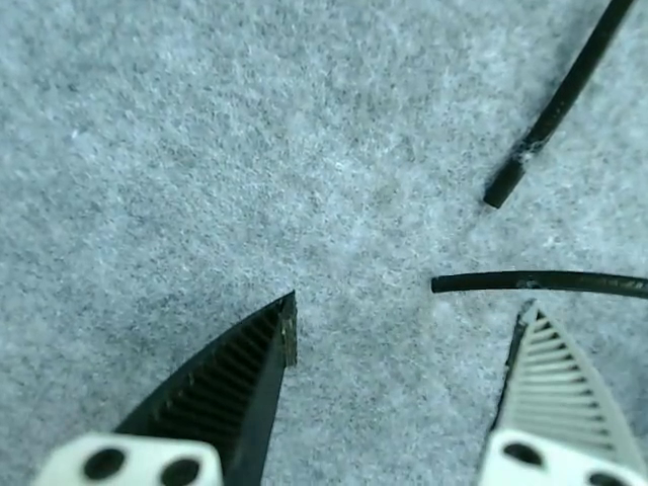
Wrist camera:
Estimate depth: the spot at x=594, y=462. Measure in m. 0.070 m.
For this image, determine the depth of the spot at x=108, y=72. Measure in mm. 117 mm.
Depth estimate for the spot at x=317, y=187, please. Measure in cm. 12.9 cm.
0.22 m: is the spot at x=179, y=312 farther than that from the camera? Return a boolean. False
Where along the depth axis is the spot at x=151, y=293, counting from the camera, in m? 0.142 m.
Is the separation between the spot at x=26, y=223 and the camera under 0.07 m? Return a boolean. False
